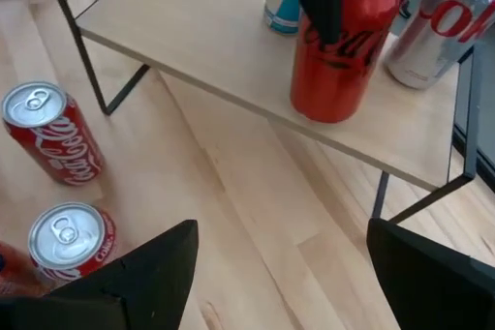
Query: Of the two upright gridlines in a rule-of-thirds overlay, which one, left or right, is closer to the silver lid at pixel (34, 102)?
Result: left
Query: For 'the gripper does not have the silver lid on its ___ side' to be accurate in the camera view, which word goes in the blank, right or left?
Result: right
